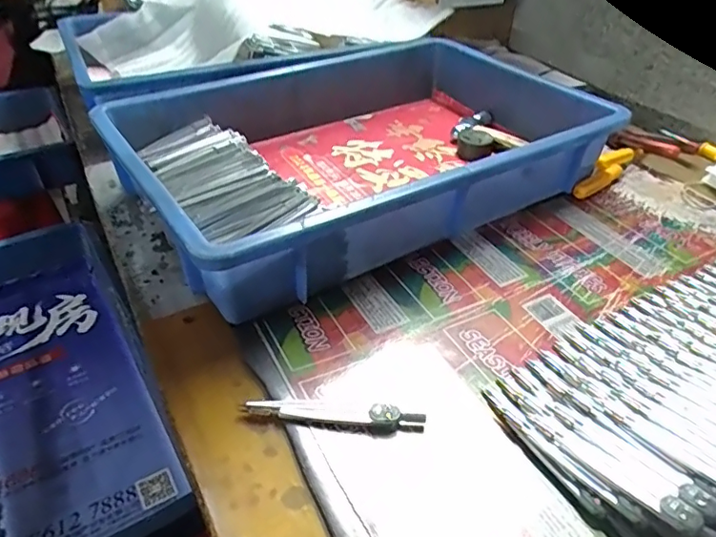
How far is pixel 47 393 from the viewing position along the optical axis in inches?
21.74

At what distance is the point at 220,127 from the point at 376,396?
32.7cm

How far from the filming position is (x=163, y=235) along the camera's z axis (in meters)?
0.475

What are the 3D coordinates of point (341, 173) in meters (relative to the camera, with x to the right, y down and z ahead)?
(-0.017, -0.098, 0.564)

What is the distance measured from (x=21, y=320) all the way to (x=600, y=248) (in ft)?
2.038

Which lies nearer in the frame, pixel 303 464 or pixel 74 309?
pixel 303 464

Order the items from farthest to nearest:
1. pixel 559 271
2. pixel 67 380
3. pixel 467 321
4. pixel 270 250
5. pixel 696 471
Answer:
pixel 67 380 → pixel 559 271 → pixel 467 321 → pixel 270 250 → pixel 696 471

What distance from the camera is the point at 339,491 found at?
11.71 inches

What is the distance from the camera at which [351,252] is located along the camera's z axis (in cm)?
41.1

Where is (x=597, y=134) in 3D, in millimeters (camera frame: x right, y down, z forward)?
(218, -121, 498)

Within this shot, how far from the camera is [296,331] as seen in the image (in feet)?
1.289

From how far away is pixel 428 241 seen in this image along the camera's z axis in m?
0.461

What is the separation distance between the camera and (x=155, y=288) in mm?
434

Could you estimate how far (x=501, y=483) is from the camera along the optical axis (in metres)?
0.311

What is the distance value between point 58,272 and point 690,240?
0.680 meters

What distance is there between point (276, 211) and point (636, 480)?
28.7 cm

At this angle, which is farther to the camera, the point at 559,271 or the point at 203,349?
the point at 559,271

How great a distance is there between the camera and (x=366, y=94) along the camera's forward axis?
667 millimetres

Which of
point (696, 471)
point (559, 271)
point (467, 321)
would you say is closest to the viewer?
point (696, 471)

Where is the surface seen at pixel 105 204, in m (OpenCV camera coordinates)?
(-0.241, -0.061, 0.522)

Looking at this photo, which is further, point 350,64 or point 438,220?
point 350,64

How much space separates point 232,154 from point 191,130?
0.239 ft

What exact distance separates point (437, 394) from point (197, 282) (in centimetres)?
18.0
